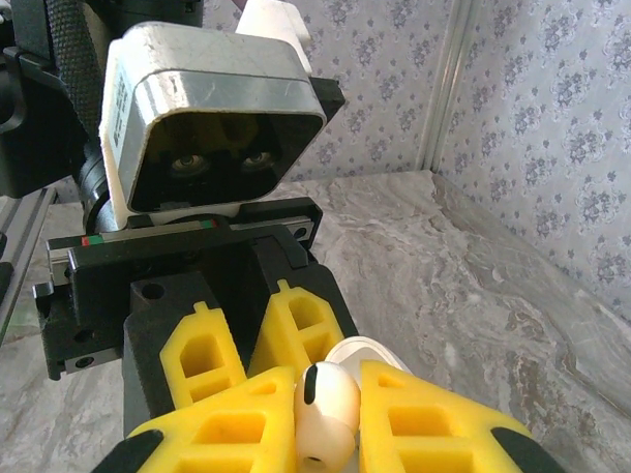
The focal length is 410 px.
For the log: distance between the spot at x=295, y=174 and the spot at x=367, y=465? In millimetres, please. Just the number. 771
For the log: distance between the spot at x=431, y=111 and the spot at x=429, y=67? In millimetres, please. Just the number. 88
For the log: distance between the spot at x=565, y=80 and the spot at x=421, y=300? In millimetres, please. Just the number. 384
